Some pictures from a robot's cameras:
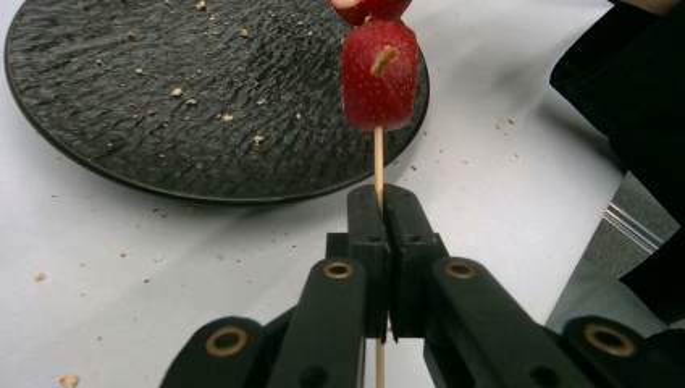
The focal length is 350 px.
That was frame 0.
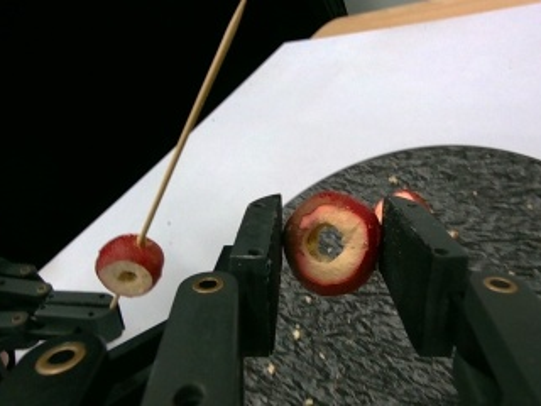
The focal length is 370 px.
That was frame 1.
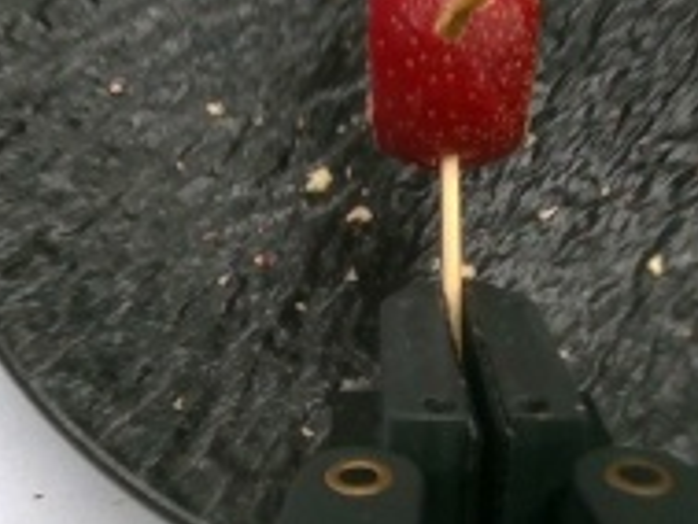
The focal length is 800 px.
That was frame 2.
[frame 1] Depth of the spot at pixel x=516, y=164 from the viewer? 17.0 centimetres
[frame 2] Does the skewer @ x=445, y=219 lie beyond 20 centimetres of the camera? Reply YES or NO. NO
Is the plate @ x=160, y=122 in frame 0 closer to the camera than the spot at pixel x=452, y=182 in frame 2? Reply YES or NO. NO
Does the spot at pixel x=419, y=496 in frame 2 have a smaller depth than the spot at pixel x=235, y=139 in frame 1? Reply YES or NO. YES
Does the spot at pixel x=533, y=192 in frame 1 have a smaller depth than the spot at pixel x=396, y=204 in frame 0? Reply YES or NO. NO
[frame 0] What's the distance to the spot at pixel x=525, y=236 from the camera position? 18.6 centimetres
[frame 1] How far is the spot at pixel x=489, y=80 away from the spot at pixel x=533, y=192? 13.5 centimetres
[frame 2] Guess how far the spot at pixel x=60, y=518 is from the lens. 12.9 centimetres
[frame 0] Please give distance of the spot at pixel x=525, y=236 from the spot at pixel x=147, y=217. 18.4 centimetres
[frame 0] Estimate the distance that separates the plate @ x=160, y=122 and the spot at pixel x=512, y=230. 18.4 centimetres
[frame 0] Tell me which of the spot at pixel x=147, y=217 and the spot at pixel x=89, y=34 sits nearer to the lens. The spot at pixel x=147, y=217
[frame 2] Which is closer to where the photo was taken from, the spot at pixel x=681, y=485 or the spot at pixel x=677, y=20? The spot at pixel x=681, y=485
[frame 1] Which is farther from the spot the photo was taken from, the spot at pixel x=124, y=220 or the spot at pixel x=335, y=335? The spot at pixel x=124, y=220
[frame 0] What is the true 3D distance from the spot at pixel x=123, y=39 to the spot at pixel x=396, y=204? 17.8 centimetres
